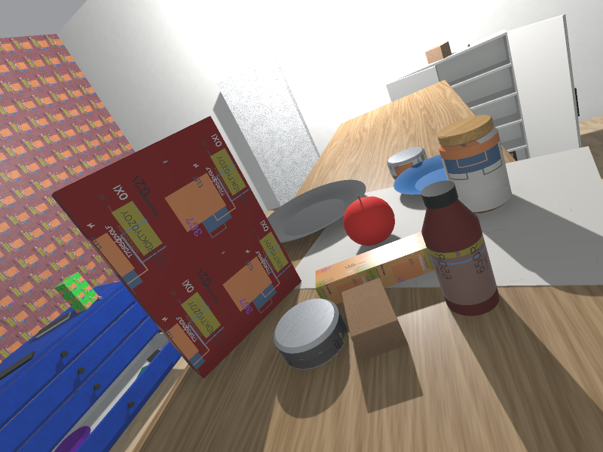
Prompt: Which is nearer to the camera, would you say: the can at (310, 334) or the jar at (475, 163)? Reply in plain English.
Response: The can is closest.

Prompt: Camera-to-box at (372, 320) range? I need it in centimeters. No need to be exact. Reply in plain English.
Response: It's 34 centimeters away.

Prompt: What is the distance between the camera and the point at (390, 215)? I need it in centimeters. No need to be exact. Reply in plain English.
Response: That's 50 centimeters.

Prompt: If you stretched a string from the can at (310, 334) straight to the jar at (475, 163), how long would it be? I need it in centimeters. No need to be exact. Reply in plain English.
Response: Around 31 centimeters.

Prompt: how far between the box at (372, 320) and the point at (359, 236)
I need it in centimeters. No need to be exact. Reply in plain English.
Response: Just about 18 centimeters.

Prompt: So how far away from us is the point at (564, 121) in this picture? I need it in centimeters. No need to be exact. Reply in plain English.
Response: I'd estimate 162 centimeters.

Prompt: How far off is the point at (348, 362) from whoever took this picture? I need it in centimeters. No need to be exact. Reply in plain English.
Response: 35 centimeters from the camera.

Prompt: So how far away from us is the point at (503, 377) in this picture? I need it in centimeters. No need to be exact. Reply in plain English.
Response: About 27 centimeters.

